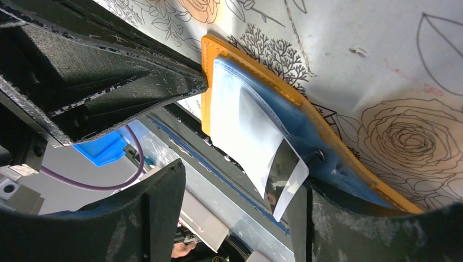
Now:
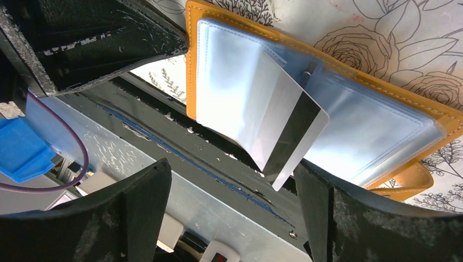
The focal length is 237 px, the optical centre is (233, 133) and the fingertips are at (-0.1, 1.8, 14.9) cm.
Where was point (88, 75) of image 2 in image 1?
[104, 123]
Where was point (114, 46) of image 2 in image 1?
[128, 93]
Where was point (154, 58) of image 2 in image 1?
[170, 100]
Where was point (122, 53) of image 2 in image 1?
[137, 98]
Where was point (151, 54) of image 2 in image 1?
[167, 96]
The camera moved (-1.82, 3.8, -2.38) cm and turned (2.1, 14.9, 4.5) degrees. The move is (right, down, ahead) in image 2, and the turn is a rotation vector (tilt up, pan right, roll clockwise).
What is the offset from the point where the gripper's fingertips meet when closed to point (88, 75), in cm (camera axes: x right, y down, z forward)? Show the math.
Same point in image 1: (104, 123)
Lens distortion: small
Without the rotation = (104, 123) rotated by (-2.1, -14.9, -4.5) degrees = (8, 146)
Disparity in x = 8 - 88 = -80 px
Pixels from centre = 8 - 233 = -225 px
Depth = (focal length · move right - pixels from centre · move ahead) / disparity = (237 · (-1.82) - (-225) · (-2.38)) / (-80) = (-431.34 - 535.5) / (-80) = -966.84 / (-80) = 12.1 cm
Right of the camera = (x - centre x) · depth / focal length = (88 - 233) · 12.1 / 237 = -7.4 cm
Down from the camera = (y - centre y) · depth / focal length = (75 - 133) · 12.1 / 237 = -3.0 cm
From the fingertips = (right, down, depth) - fingertips = (-7.4, -3.0, 12.1) - (-0.1, 1.8, 14.9) = (-7.3, -4.8, -2.8) cm
Between the fingers? no
